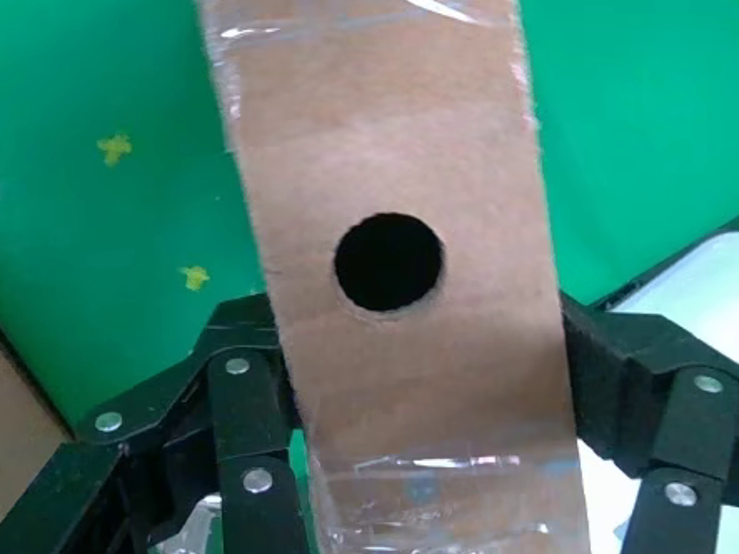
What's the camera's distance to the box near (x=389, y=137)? Approximately 11.9 centimeters.
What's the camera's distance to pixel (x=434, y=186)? Approximately 12.2 centimeters.
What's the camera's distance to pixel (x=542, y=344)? Approximately 13.1 centimeters.
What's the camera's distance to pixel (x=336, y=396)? Approximately 12.9 centimeters.
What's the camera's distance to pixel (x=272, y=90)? Approximately 11.6 centimeters.
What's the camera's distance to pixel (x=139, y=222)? Approximately 28.1 centimeters.
